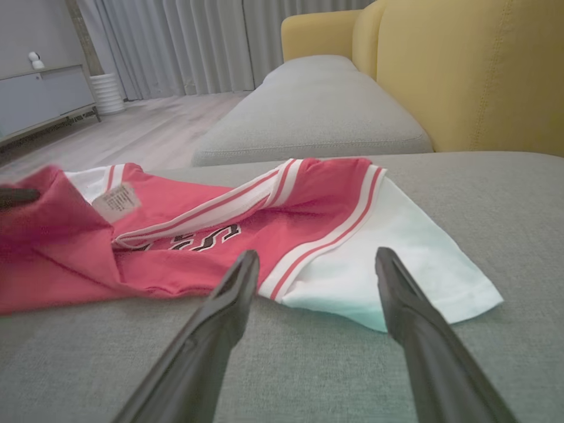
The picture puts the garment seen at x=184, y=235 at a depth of 26 centimetres.
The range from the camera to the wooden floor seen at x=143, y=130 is 246 centimetres.
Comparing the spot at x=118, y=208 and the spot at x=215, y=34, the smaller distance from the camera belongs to the spot at x=118, y=208.
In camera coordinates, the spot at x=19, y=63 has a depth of 258 centimetres.
